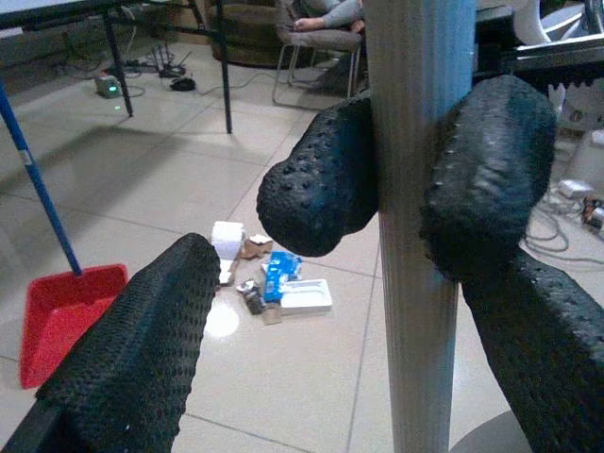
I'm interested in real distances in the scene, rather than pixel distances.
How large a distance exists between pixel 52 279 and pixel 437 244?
42.13 inches

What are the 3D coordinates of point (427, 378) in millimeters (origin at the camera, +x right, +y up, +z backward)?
(41, -50, -121)

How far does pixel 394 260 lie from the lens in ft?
0.339

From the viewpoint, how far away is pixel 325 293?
1.005 meters

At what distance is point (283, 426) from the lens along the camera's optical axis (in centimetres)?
85.8

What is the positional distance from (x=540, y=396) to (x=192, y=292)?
68mm

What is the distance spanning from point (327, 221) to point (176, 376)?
0.131 feet

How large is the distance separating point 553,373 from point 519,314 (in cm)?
1.2

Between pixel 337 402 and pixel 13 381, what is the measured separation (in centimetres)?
74.9

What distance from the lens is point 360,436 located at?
33.47 inches

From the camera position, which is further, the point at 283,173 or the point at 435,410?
the point at 435,410

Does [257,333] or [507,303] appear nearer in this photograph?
[507,303]

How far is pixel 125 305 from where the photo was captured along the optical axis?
6.6 cm

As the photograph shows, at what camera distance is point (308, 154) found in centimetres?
7.6

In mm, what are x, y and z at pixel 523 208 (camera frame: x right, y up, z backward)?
(37, 3, -62)

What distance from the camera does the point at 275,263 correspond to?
1.030m

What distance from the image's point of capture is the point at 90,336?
61mm

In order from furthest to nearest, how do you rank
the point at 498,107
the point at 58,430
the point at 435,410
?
the point at 435,410
the point at 498,107
the point at 58,430

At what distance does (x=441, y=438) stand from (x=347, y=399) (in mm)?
825

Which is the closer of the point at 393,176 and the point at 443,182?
the point at 443,182

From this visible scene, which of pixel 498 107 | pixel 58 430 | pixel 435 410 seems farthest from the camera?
pixel 435 410

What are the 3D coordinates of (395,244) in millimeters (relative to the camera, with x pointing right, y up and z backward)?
(25, -5, -101)

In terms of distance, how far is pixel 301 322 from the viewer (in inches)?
38.43
